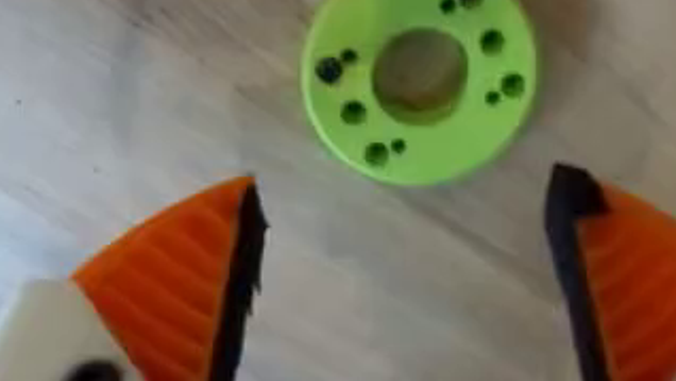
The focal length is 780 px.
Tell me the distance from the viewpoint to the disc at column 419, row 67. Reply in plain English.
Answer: The disc at column 419, row 67 has a depth from the camera of 0.301 metres.
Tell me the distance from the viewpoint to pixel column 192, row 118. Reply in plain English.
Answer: Pixel column 192, row 118 has a depth from the camera of 0.312 metres.
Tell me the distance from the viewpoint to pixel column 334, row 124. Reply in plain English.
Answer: Pixel column 334, row 124 has a depth from the camera of 0.293 metres.
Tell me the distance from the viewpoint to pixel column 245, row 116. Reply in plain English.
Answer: Pixel column 245, row 116 has a depth from the camera of 0.312 metres.
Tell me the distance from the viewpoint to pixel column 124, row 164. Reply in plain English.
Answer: Pixel column 124, row 164 has a depth from the camera of 0.320 metres.
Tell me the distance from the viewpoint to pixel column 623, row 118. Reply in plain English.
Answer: Pixel column 623, row 118 has a depth from the camera of 0.311 metres.
